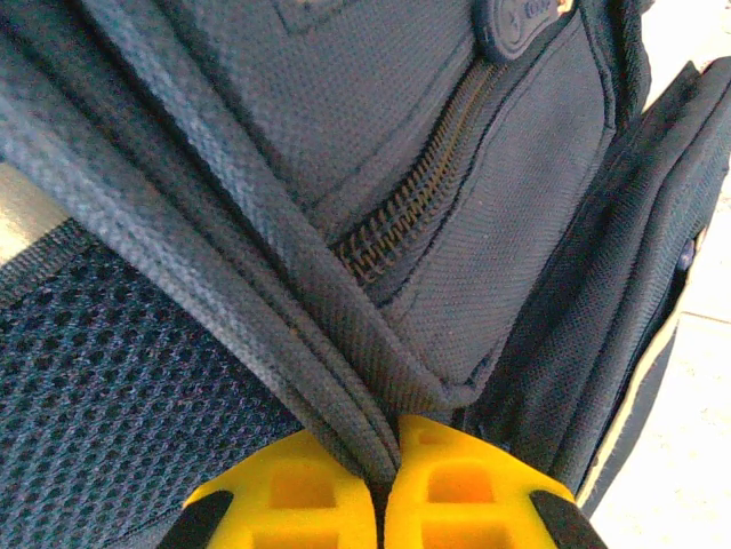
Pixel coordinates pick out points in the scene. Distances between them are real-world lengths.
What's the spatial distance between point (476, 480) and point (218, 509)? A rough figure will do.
4 cm
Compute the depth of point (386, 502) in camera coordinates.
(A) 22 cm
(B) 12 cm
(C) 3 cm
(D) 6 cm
(D) 6 cm
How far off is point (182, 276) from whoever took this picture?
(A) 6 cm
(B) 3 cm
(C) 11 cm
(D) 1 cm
(A) 6 cm
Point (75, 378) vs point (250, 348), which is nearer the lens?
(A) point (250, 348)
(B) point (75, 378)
(A) point (250, 348)
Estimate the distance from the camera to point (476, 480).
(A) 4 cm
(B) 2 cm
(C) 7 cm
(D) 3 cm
(C) 7 cm
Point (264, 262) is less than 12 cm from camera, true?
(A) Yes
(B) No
(A) Yes
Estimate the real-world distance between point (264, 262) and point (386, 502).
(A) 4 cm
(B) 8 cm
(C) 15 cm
(A) 4 cm
